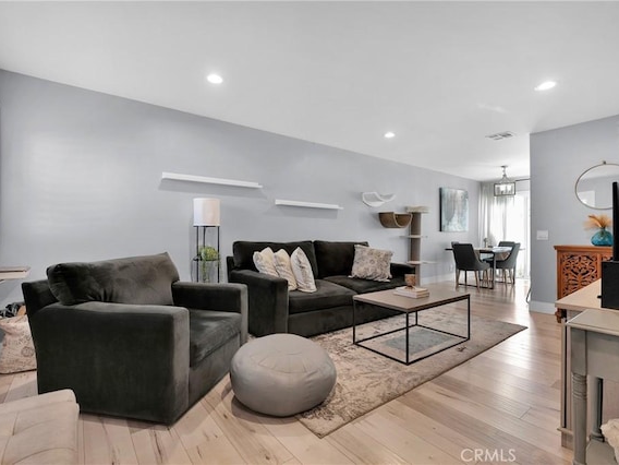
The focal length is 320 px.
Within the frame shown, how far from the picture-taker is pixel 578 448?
1.20 metres

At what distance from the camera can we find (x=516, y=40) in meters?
2.25

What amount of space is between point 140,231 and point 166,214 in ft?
1.04

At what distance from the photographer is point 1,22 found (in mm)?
2099

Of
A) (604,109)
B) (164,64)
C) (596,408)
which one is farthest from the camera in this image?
(604,109)

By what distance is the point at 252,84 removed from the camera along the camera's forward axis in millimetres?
2953

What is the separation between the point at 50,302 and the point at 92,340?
1.25 ft

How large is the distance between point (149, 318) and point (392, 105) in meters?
3.04

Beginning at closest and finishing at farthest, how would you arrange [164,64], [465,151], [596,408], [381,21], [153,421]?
[596,408] < [153,421] < [381,21] < [164,64] < [465,151]

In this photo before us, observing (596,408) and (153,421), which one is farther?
(153,421)

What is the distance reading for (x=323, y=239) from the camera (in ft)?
16.0

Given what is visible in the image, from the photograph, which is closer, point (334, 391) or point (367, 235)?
point (334, 391)

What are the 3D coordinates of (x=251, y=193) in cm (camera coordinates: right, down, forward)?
(-75, -50, 412)

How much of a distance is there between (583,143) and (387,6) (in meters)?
3.68

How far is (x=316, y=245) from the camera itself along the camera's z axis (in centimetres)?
429

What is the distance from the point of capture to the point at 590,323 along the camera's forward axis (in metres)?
1.10

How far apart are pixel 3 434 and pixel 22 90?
2968 millimetres

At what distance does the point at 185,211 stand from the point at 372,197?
3.09 meters

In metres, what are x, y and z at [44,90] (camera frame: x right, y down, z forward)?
(-2.34, -1.26, 2.84)

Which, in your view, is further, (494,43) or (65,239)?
(65,239)

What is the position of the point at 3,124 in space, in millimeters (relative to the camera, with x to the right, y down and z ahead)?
(-2533, -890, 2667)

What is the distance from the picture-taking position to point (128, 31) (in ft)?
7.17

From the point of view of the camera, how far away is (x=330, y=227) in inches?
196
